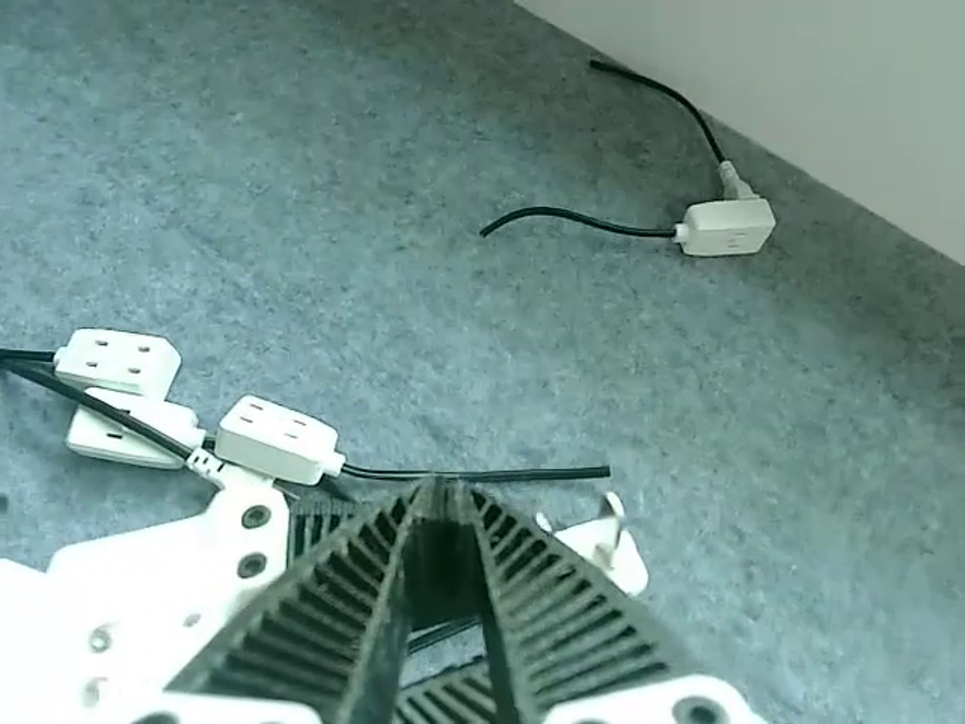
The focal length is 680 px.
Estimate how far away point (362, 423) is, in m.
0.34
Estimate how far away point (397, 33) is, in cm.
45.4
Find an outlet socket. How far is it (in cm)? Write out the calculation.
Location: (276, 439)
Edge pixels: (220, 420), (342, 466)
Size in the image = sqrt((342 - 220)**2 + (466 - 420)**2) = 130 px
True size ~ 5.5 cm
Depth = focal length * true size / size in the image = 680 * 5.5 / 130 = 28.8 cm
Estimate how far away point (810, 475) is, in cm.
35.4
